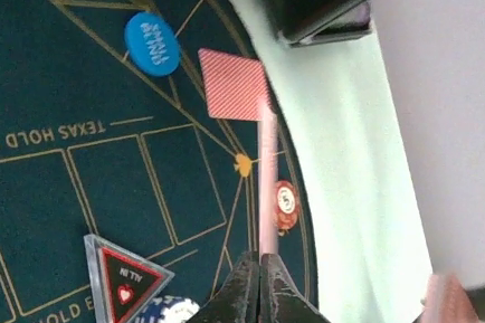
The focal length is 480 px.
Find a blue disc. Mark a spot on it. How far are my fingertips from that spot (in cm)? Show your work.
Where the fingertips would meet: pixel (259, 261), depth ≈ 14.9 cm
Blue disc: pixel (152, 43), depth ≈ 37.8 cm
Forward = object depth - fingertip depth = 37.8 - 14.9 = 22.9 cm
Right of the fingertips ≈ -8.8 cm
Down from the fingertips ≈ -14.5 cm
Straight-line distance = sqrt(forward^2 + right^2 + down^2) = sqrt(22.9^2 + (-8.8)^2 + (-14.5)^2) = 28.5 cm
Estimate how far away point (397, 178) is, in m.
0.74
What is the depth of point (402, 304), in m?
0.68
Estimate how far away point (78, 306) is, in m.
0.30
